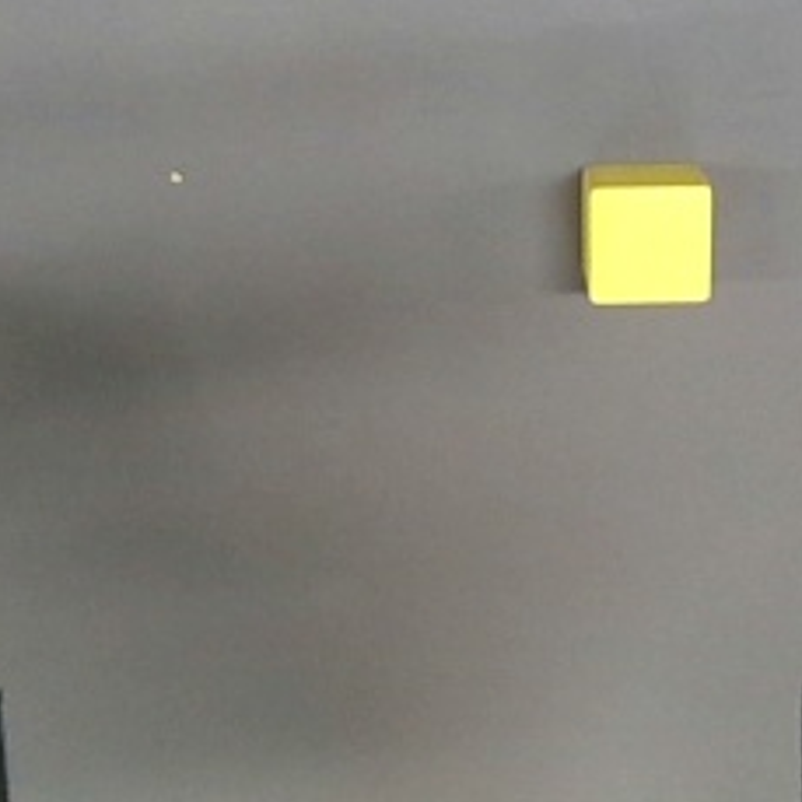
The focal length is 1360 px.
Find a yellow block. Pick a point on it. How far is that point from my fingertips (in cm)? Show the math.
Where the fingertips would meet: pixel (406, 712), depth ~ 16.4 cm
Yellow block: pixel (642, 236), depth ~ 55.2 cm
Ahead = object depth - fingertip depth = 55.2 - 16.4 = 38.8 cm
Right of the fingertips ~ 7.1 cm
Down from the fingertips ~ -5.3 cm
Straight-line distance = sqrt(ahead**2 + right**2 + down**2) = sqrt(38.8**2 + 7.1**2 + (-5.3)**2) = 39.8 cm
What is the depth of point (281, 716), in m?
0.663
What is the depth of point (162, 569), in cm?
64.4
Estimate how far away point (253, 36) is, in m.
0.582
